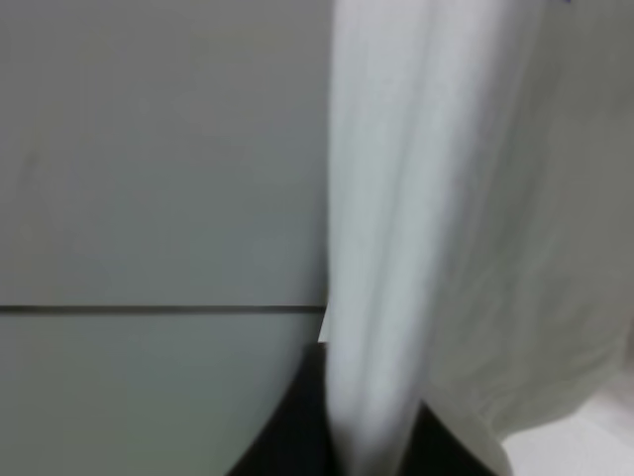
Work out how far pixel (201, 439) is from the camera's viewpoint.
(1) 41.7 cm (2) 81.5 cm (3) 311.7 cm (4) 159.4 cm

(1) 41.7 cm

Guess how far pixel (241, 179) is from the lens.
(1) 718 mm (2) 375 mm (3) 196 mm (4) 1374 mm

(2) 375 mm

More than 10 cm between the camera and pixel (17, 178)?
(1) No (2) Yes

(2) Yes

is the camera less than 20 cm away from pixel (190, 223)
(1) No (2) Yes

(1) No

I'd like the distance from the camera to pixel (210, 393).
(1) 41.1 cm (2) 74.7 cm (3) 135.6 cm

(1) 41.1 cm

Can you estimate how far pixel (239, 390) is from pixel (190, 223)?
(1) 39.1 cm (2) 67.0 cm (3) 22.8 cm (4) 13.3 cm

(4) 13.3 cm

